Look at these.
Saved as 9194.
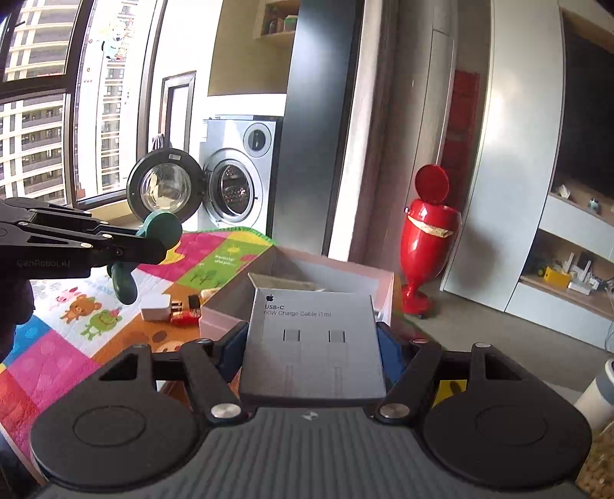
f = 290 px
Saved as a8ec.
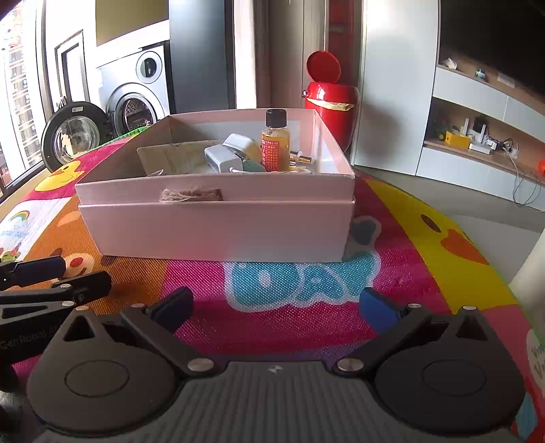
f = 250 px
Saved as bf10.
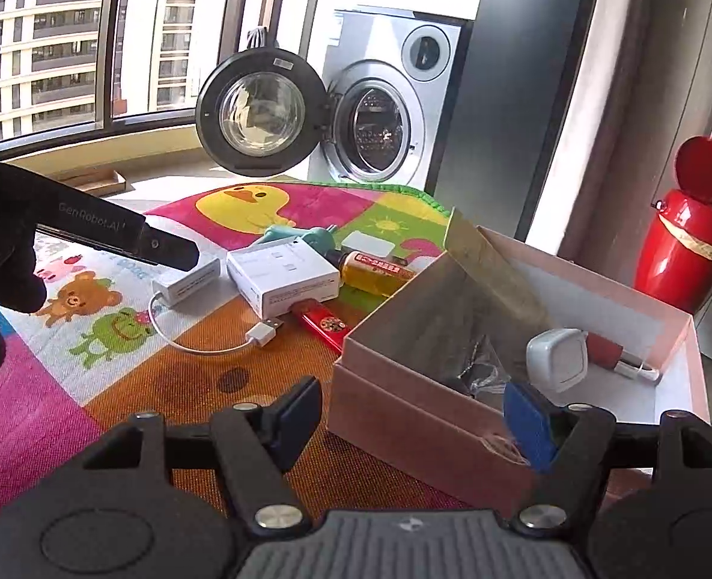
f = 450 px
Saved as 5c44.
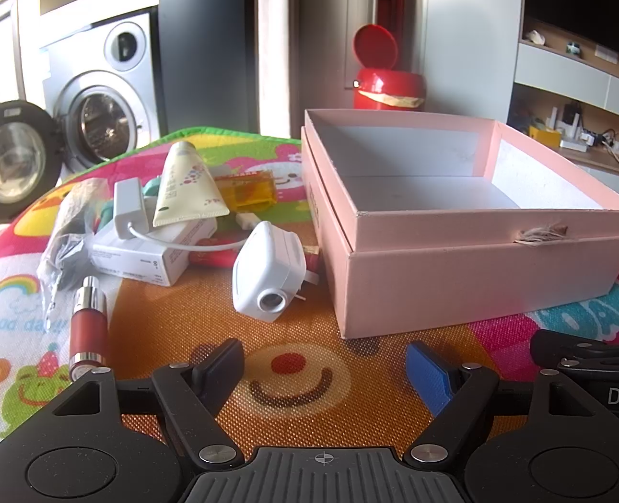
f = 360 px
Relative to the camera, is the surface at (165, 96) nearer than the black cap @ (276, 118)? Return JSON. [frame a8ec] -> {"estimate": false}
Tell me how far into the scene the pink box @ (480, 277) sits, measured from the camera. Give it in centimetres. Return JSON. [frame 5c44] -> {"estimate_cm": 16}
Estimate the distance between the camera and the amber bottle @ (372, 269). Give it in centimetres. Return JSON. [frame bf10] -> {"estimate_cm": 36}
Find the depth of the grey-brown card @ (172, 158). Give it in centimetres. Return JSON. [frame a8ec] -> {"estimate_cm": 23}
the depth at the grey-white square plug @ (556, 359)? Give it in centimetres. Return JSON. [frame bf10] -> {"estimate_cm": 27}
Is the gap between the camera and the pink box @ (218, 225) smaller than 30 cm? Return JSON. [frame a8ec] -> {"estimate": true}
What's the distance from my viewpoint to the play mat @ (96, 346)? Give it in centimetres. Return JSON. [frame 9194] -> {"estimate_cm": 28}
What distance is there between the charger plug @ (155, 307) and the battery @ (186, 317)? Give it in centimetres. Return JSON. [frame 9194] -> {"estimate_cm": 5}
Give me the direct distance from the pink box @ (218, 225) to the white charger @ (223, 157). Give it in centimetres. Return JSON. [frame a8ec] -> {"estimate_cm": 9}
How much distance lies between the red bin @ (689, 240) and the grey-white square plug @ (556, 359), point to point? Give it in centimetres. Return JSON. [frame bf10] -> {"estimate_cm": 93}
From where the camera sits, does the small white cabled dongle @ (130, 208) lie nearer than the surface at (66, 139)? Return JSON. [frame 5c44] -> {"estimate": true}
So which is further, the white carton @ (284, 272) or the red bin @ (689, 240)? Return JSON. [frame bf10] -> {"estimate": "red bin"}
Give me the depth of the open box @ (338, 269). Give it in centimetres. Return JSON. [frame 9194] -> {"estimate_cm": 44}
